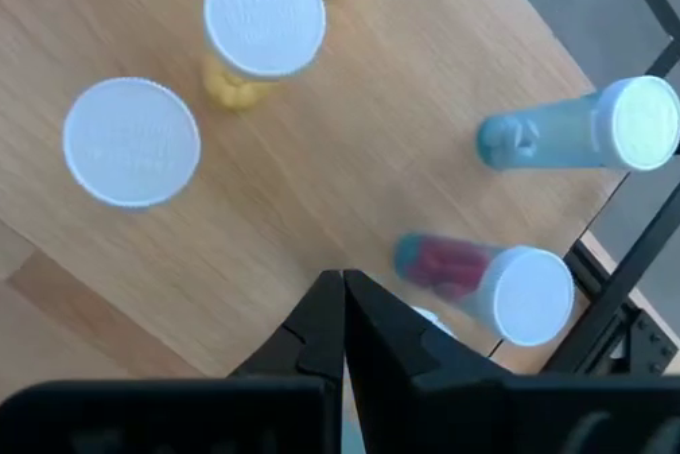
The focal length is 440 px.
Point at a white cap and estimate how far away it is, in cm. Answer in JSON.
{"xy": [131, 132], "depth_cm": 8.6}
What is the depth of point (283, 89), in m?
0.16
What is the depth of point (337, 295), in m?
0.09
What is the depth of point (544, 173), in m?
0.19
